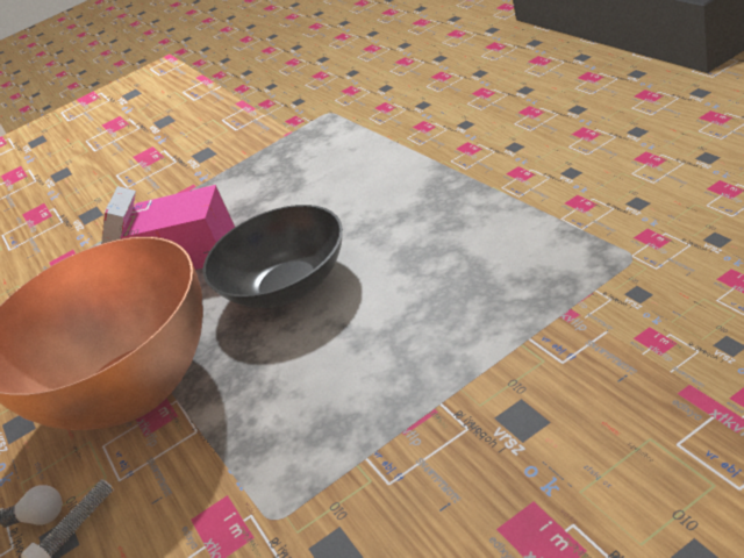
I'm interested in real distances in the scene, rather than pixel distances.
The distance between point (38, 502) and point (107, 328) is 23.5 centimeters.
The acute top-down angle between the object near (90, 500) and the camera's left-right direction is 55 deg.
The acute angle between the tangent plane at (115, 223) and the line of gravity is 1 deg.
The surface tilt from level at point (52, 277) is 87 deg.
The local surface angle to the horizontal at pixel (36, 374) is 56 deg.
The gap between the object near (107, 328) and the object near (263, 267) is 2.2 centimeters.
